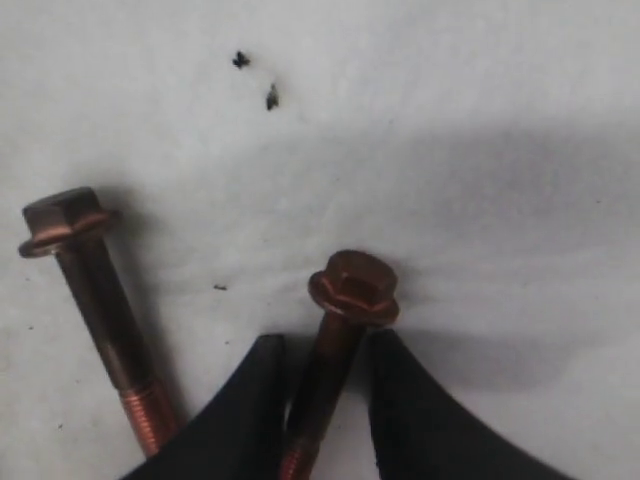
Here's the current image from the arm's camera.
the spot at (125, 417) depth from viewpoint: 0.12 m
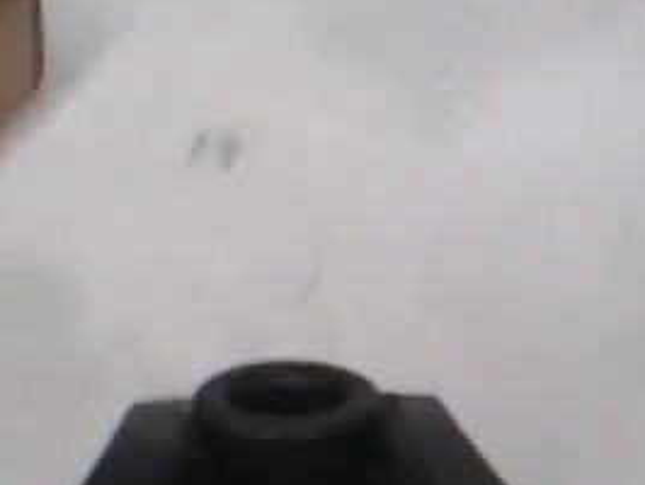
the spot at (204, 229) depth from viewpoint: 0.35 m
